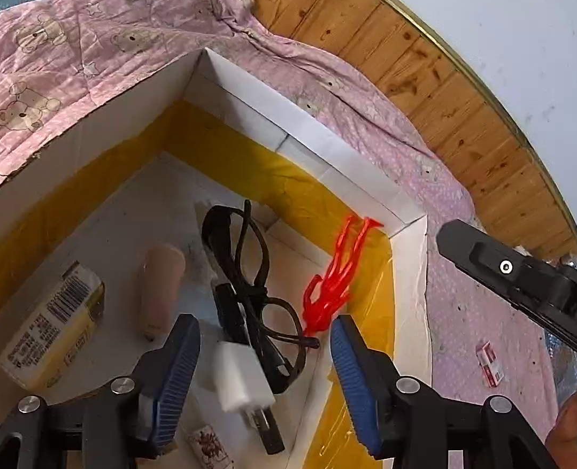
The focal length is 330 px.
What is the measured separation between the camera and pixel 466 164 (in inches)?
25.04

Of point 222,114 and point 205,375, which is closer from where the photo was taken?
point 205,375

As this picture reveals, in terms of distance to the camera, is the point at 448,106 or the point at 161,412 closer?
the point at 161,412

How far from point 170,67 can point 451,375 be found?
45.5 centimetres

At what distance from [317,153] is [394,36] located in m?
0.422

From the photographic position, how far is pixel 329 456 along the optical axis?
0.596ft

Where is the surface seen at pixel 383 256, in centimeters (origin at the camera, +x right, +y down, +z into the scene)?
(8.3, 1.9, 27.9)

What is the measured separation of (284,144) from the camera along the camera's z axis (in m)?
0.248

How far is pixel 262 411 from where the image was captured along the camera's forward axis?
209mm

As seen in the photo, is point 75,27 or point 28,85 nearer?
point 28,85

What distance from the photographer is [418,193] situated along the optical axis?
58.3 cm

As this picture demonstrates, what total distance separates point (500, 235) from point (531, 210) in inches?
4.41

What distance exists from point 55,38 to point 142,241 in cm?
27.7

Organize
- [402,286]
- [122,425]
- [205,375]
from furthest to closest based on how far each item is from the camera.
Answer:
[402,286]
[205,375]
[122,425]

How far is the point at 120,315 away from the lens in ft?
0.651

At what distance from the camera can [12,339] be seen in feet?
0.365

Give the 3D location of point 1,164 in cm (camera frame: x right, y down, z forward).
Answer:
(-23.5, -5.9, 19.0)

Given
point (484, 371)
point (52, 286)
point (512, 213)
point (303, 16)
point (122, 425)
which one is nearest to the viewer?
point (122, 425)

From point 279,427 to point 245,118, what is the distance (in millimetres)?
237

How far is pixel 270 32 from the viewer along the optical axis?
53.2cm

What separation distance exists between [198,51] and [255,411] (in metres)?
0.260

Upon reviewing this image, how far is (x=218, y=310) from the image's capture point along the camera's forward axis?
0.242 m

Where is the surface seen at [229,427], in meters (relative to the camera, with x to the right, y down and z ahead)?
(-0.039, 0.134, 0.198)
